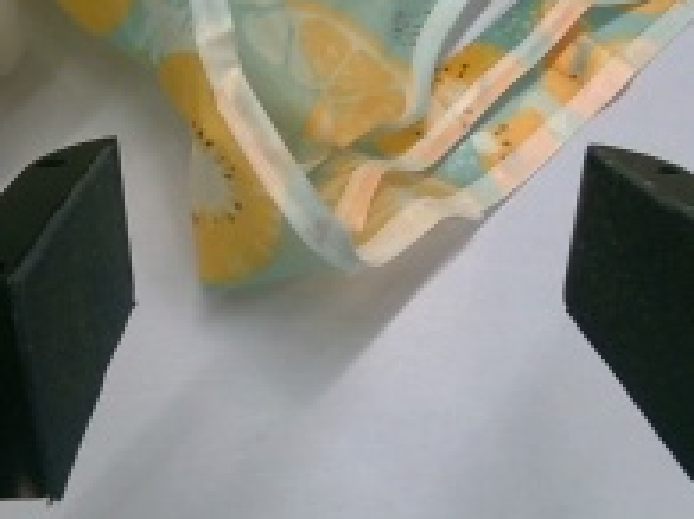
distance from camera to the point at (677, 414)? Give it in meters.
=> 0.094
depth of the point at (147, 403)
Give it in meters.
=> 0.155
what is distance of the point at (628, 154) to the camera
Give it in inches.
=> 4.4
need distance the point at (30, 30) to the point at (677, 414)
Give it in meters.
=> 0.167
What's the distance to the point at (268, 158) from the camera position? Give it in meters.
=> 0.143
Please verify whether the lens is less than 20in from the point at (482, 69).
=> Yes
